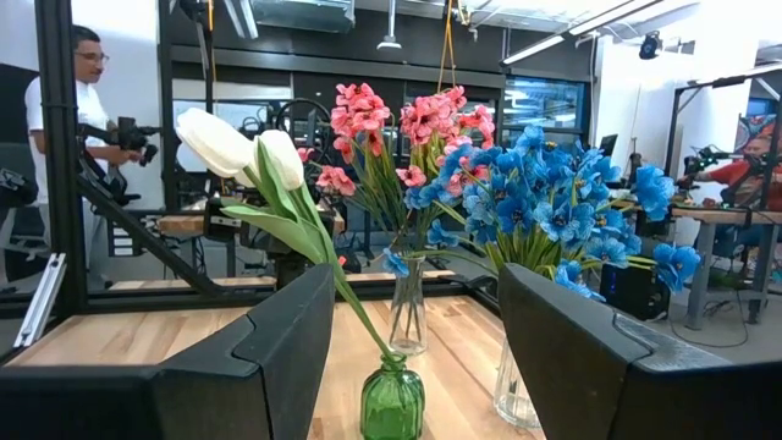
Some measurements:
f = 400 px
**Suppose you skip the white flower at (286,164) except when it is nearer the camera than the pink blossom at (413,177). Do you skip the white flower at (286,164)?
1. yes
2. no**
2

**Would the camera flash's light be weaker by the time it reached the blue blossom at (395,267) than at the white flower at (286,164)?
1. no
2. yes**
2

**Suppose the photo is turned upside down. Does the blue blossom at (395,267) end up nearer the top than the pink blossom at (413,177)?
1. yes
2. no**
1

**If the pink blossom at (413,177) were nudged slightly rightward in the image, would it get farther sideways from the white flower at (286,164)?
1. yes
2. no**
1

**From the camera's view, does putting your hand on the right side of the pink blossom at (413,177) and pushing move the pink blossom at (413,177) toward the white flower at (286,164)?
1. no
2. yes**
2

